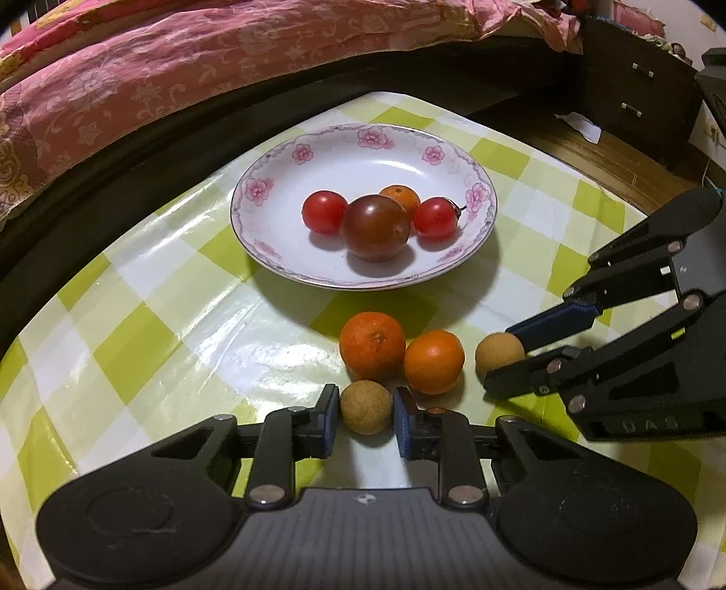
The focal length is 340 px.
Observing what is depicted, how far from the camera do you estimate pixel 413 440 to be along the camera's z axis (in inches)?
4.14

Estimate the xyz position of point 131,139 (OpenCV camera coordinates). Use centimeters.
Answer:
(-19.8, -14.9, 20.7)

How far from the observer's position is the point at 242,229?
19.4 centimetres

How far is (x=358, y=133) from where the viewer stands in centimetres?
26.1

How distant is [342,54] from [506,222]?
0.268 metres

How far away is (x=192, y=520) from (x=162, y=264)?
221 millimetres

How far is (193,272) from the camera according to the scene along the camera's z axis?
8.41 inches

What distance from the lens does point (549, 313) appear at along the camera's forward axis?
0.148m

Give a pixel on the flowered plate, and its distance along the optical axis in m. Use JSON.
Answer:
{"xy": [259, 188], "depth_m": 0.229}

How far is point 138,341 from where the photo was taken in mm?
182

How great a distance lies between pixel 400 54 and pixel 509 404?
0.438 m

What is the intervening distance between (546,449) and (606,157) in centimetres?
122.5

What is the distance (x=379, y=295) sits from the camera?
20.3 centimetres

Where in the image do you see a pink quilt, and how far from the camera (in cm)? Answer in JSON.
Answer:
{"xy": [203, 67], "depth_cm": 21.2}

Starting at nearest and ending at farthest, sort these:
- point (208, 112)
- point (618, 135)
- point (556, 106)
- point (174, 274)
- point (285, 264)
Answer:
point (285, 264), point (174, 274), point (208, 112), point (618, 135), point (556, 106)

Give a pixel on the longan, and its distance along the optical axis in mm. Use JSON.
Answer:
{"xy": [499, 353], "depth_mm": 154}

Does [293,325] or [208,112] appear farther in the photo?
[208,112]

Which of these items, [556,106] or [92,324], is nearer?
[92,324]

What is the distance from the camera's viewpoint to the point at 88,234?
0.208 metres

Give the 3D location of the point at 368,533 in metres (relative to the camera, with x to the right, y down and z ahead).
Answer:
(0.001, 0.036, 0.048)

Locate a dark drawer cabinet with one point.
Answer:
(635, 77)
